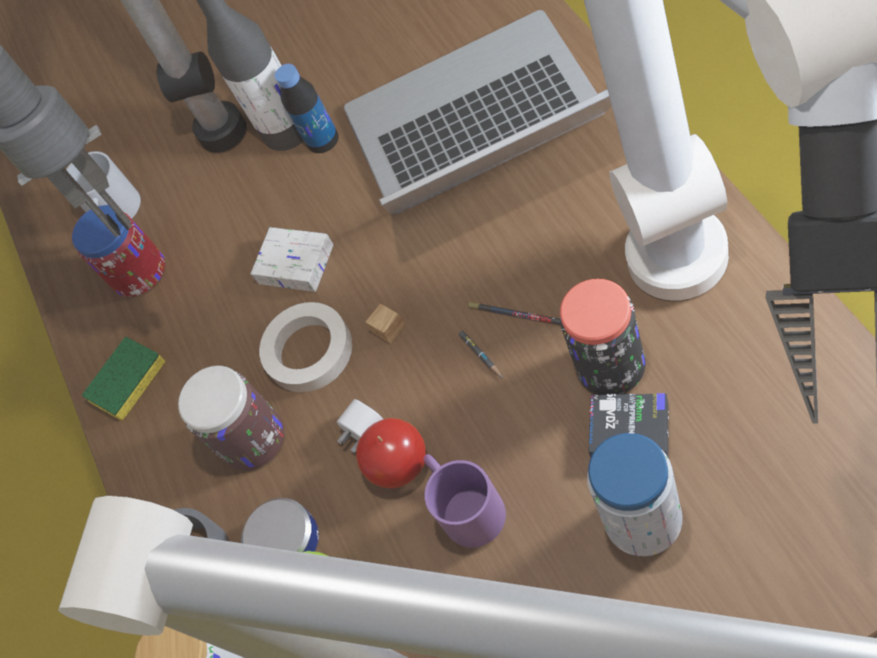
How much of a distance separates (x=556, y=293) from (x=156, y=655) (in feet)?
2.032

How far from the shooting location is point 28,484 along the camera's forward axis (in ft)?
7.464

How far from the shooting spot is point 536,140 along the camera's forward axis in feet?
4.634

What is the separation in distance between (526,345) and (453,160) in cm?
29.9

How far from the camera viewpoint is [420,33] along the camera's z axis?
1650 mm

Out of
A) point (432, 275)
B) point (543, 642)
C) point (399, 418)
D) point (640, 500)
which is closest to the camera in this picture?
point (543, 642)

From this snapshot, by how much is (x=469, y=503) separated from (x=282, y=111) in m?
0.621

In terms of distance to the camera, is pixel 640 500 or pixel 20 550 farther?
pixel 20 550

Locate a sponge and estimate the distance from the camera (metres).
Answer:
[123,378], 1.459 metres

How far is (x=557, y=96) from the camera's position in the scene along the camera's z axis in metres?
1.510

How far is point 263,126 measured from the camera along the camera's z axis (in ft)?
5.131

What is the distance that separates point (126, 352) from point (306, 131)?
386 millimetres

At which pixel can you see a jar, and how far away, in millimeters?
(119, 255), 1471 millimeters

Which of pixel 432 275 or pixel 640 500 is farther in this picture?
pixel 432 275

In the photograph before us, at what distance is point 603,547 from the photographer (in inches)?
47.70

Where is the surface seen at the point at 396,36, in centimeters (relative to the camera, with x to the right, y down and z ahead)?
(-6.1, -43.2, 166.0)

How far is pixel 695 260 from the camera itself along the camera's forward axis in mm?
1309

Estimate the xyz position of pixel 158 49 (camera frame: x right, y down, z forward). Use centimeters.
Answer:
(-37.0, -36.9, 148.2)

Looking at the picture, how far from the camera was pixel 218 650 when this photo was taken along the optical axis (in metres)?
1.154
